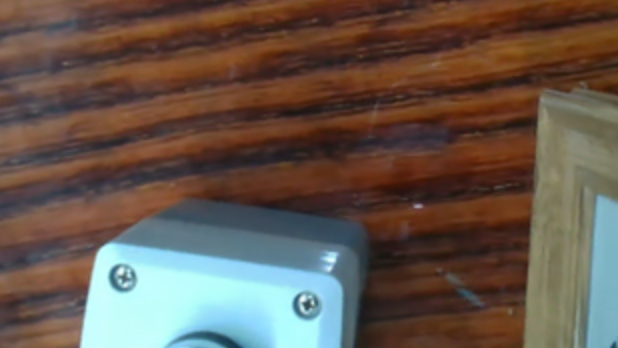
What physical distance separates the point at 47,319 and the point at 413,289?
13.4cm

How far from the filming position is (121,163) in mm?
330

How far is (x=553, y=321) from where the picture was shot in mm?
293

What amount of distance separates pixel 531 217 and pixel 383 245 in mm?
53

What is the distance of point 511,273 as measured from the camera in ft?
1.029

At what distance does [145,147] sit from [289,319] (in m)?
0.106

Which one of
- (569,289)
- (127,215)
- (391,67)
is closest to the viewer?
(569,289)

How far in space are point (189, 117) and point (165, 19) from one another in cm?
3.5

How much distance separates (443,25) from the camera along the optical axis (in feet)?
0.998

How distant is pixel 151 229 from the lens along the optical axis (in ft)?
0.911

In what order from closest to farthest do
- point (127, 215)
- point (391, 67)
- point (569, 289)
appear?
1. point (569, 289)
2. point (391, 67)
3. point (127, 215)

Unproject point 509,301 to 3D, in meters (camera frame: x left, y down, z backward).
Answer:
(-0.070, 0.045, -0.315)

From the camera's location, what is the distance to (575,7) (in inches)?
11.67

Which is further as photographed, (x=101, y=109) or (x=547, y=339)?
(x=101, y=109)

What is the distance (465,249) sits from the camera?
0.315 metres

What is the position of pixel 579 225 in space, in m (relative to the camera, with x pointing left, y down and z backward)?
(-0.085, 0.016, -0.280)

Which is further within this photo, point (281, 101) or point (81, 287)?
point (81, 287)

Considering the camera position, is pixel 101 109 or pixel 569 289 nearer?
pixel 569 289

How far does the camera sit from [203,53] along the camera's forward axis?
319 millimetres

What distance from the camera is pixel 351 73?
1.023 ft

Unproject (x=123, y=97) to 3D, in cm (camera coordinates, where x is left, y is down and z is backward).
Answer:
(6.6, -2.7, -32.6)

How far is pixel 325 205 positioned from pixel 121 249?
87 mm

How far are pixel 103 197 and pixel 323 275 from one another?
0.378ft
